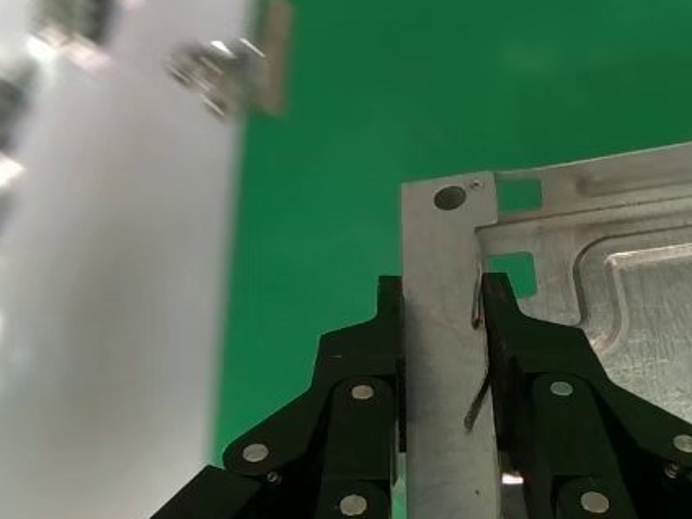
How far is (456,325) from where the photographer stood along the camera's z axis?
158mm

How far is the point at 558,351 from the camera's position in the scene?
0.128m

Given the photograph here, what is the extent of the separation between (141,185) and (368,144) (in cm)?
30.1

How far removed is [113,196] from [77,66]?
159 millimetres

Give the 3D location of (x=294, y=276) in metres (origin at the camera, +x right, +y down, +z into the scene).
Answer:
(-0.022, 0.008, 0.317)

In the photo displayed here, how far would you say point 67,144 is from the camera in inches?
24.85

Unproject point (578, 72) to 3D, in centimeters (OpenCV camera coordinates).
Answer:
(9.9, -7.9, 29.7)

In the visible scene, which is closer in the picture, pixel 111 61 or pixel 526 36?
pixel 526 36

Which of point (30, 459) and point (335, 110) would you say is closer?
point (335, 110)

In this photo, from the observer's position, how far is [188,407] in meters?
0.480

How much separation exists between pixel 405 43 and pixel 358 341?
0.237 metres

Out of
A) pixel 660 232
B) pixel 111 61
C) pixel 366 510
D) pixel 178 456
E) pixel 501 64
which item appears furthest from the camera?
pixel 111 61

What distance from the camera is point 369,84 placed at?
0.343 metres

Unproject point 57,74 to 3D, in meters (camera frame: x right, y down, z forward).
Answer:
(-0.262, -0.169, 0.672)

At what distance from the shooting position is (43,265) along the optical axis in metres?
0.590

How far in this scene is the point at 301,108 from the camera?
35.4 centimetres

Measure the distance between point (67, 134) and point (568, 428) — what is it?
24.06 inches

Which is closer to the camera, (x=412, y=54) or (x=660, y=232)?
(x=660, y=232)

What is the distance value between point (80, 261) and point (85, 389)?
10.6 cm

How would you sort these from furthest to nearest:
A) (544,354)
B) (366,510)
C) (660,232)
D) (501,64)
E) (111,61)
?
(111,61) > (501,64) > (660,232) > (544,354) > (366,510)

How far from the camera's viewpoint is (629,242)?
0.197 metres

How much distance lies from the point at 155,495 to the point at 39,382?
14.6 centimetres

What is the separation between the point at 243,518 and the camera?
9.8 cm
